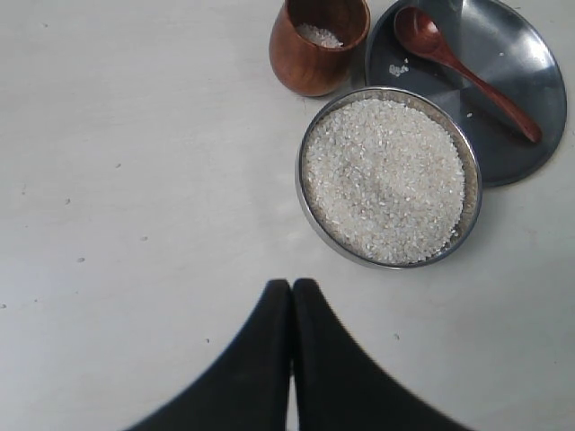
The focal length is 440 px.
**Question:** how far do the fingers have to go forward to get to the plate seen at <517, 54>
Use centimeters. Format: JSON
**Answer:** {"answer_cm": 36.4}

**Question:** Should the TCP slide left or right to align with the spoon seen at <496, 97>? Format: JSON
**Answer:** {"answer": "right"}

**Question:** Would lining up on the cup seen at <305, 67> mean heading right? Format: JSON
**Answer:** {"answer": true}

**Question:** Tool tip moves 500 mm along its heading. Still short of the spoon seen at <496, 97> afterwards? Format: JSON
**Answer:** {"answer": false}

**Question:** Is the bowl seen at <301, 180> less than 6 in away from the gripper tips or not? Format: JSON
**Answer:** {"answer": false}

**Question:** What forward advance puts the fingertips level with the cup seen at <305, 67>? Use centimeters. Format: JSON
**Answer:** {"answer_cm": 25.2}

